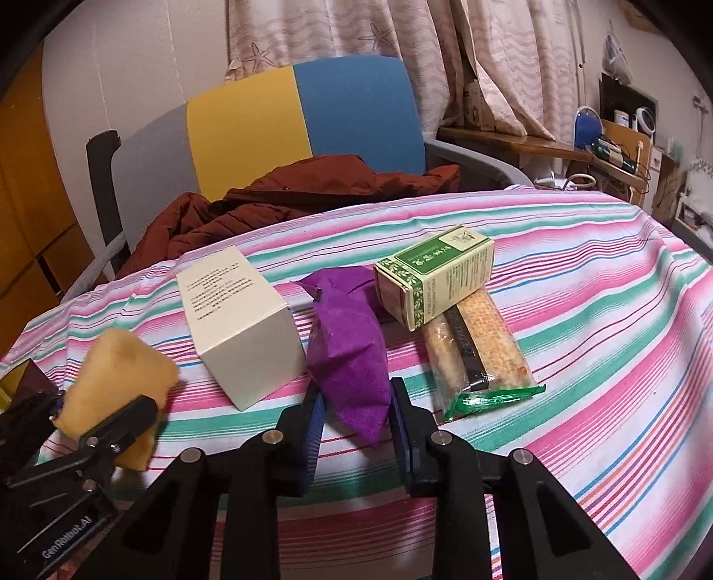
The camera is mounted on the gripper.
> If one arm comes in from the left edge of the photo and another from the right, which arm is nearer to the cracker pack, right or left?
right
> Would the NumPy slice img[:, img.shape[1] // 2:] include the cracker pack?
yes
